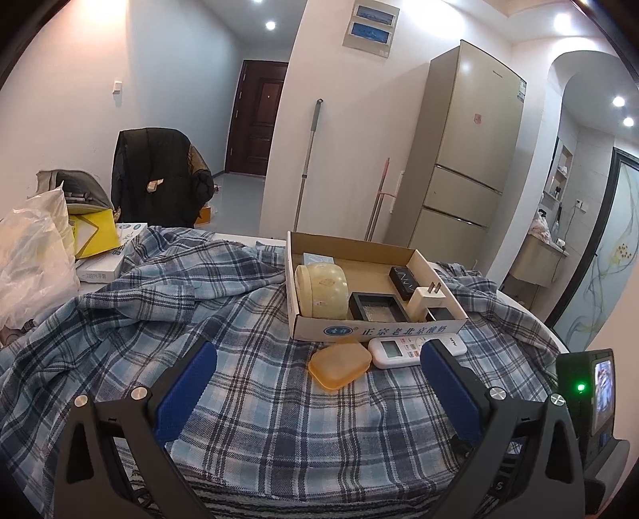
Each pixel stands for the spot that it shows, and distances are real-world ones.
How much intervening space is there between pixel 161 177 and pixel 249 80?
3.386 m

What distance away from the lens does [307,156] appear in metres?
1.527

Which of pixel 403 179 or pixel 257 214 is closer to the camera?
pixel 403 179

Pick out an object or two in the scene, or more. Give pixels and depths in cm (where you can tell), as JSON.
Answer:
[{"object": "orange soap case", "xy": [340, 365], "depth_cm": 21.7}, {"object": "cream round tin", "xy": [322, 290], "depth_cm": 23.7}, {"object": "white remote", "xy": [399, 349], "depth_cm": 25.4}, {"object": "white plastic bag", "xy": [32, 256]}, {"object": "fridge", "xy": [467, 148], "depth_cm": 103.0}, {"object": "cardboard tray", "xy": [435, 276], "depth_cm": 37.0}]

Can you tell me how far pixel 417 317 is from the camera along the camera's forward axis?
31.4 centimetres

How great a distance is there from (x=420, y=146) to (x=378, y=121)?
34.1 cm

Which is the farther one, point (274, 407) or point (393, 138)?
point (393, 138)

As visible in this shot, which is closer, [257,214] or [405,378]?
[405,378]

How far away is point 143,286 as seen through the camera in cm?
22.2

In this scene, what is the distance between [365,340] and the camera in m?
0.271

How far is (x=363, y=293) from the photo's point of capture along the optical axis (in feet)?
1.055

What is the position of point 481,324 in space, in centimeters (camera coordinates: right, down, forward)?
(28.1, 9.5, 35.2)

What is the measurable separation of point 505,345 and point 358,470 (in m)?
0.327

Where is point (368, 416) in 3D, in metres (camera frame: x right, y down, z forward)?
(0.044, 0.131, 0.188)

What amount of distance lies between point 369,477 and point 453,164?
4.524 feet

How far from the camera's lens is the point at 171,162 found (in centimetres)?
107.3

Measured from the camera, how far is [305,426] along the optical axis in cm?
17.3

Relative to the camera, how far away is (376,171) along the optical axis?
1.579m
